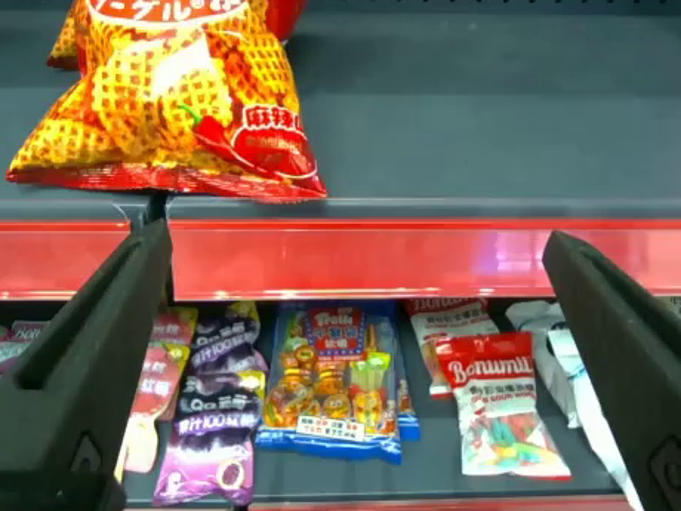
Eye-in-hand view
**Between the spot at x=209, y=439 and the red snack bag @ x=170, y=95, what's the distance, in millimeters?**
Approximately 439mm

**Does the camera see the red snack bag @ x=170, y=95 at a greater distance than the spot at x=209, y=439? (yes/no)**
No

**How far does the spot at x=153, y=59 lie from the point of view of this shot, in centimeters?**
Approximately 21.1cm

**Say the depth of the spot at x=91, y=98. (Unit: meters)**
Approximately 0.214m

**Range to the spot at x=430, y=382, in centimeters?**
Approximately 61.5cm

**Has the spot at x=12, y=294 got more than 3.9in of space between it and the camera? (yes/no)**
Yes

